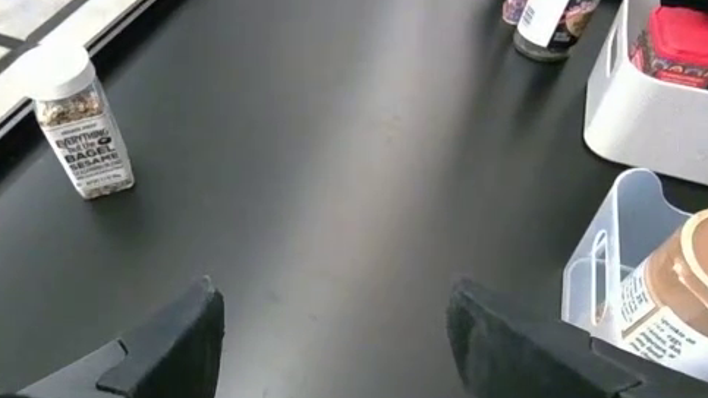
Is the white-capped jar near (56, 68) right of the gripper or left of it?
For the white-capped jar near (56, 68), it's left.
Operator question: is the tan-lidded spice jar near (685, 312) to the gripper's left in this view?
Nope
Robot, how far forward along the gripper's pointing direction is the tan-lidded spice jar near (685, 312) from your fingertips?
About 0.077 meters.
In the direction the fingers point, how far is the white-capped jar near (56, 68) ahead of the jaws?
0.214 meters from the fingertips.
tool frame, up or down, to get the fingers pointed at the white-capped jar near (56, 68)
Move the gripper up.
